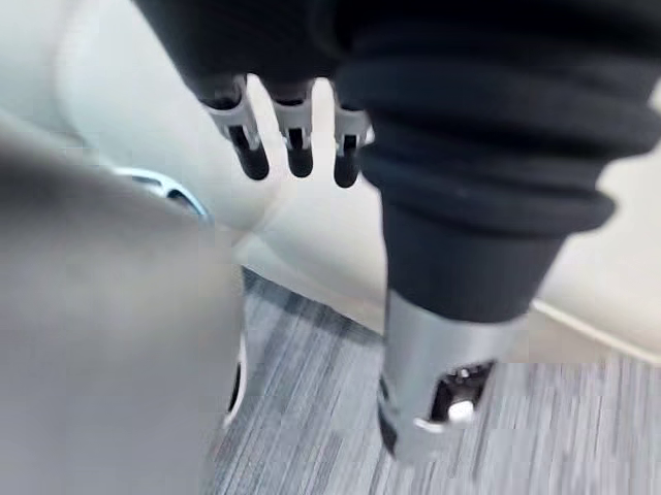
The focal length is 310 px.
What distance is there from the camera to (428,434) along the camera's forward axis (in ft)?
0.214

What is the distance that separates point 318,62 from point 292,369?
58.4cm

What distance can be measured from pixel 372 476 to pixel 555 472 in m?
0.507

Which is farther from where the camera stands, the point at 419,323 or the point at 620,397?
the point at 620,397

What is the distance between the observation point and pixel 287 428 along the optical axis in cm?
55.5

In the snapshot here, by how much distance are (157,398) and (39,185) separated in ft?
0.388

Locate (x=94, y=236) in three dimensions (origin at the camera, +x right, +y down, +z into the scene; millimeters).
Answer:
(-118, -10, 151)

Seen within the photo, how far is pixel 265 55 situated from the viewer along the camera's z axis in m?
0.060

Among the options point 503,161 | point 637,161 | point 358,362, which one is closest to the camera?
point 503,161

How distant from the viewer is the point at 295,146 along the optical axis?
0.502ft

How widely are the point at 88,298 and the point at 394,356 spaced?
14.4 cm

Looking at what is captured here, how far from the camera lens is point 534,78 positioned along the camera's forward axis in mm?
41

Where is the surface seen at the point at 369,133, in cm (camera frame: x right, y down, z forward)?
(1.4, -5.7, 14.4)

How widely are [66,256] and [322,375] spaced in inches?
20.61

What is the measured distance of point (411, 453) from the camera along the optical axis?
0.070 m

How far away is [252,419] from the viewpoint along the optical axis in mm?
536

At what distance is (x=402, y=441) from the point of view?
0.069 meters

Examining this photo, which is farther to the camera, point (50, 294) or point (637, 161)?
point (637, 161)

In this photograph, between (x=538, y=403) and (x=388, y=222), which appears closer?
(x=388, y=222)

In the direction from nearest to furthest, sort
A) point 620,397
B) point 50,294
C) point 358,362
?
point 50,294 → point 358,362 → point 620,397

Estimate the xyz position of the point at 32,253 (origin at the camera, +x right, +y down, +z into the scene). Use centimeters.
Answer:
(-12.6, -0.1, 12.8)

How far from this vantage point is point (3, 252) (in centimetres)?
12.1

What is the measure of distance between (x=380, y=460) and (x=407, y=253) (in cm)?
68.2
